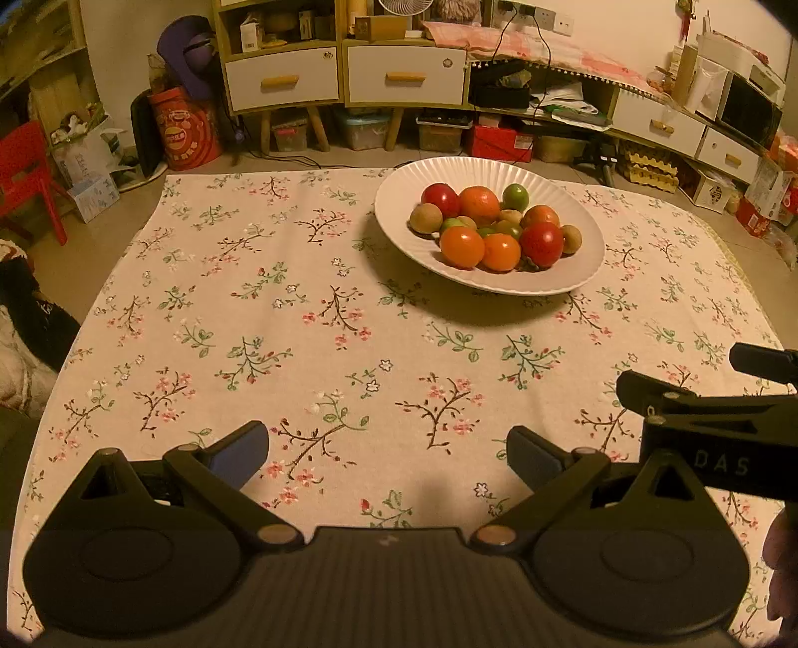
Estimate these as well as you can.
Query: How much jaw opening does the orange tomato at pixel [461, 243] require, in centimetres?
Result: 3.5 centimetres.
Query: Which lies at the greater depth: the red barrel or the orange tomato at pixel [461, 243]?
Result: The red barrel.
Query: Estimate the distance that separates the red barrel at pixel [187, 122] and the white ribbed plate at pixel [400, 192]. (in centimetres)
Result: 120.3 centimetres.
